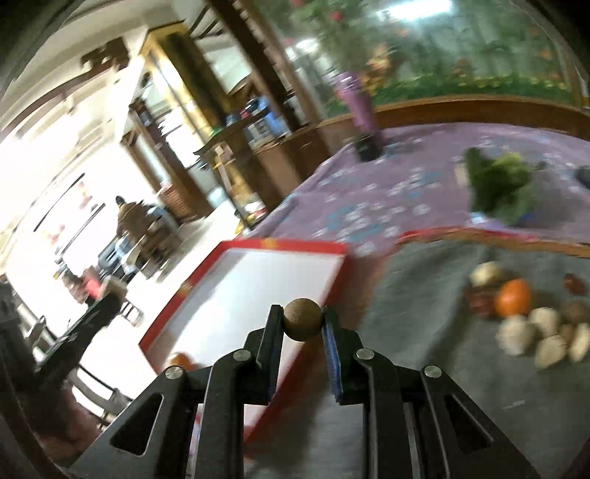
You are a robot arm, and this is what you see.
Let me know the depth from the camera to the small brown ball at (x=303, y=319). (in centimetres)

10.8

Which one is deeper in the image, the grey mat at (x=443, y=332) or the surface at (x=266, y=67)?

surface at (x=266, y=67)

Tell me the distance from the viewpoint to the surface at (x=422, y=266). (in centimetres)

21.5

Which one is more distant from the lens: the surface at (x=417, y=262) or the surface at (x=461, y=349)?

surface at (x=417, y=262)

